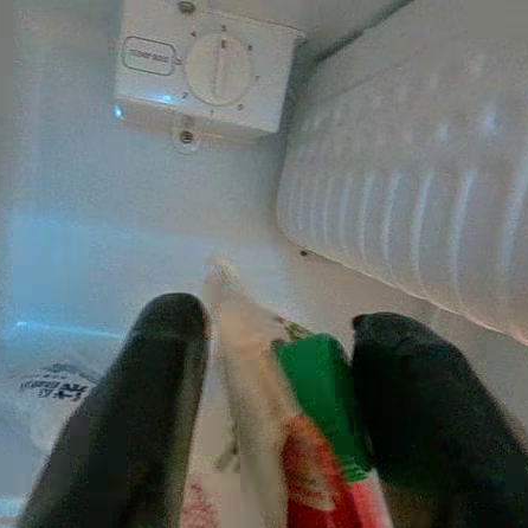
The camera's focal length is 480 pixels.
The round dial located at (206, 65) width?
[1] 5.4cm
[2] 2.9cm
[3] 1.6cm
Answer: 2
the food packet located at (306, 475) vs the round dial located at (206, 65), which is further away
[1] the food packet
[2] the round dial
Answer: 2
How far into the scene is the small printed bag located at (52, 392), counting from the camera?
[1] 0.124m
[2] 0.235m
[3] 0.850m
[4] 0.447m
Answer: 2
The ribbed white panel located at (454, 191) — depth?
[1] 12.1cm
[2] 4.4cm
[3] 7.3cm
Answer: 1
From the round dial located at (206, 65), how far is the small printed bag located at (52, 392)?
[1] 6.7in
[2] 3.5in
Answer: 1
